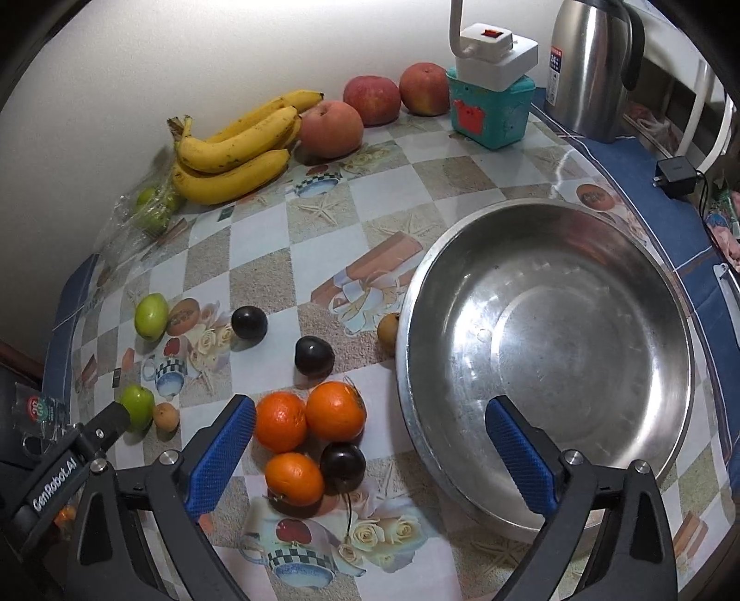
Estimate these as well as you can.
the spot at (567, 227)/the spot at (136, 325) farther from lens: the spot at (136, 325)
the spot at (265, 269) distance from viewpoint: 24 cm
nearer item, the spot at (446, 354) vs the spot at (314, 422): the spot at (314, 422)
